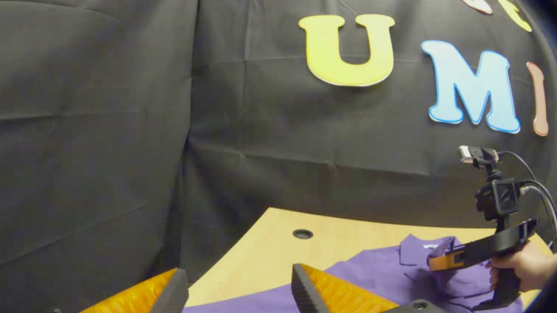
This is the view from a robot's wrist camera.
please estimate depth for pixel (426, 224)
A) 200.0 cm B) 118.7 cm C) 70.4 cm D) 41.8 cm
C) 70.4 cm

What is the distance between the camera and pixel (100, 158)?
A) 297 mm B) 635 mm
B) 635 mm

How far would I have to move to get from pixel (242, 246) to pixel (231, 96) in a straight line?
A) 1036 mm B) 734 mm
B) 734 mm

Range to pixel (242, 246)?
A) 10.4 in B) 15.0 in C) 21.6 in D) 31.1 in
C) 21.6 in

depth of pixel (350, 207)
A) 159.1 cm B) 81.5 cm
B) 81.5 cm

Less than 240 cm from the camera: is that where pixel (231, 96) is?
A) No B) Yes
B) Yes

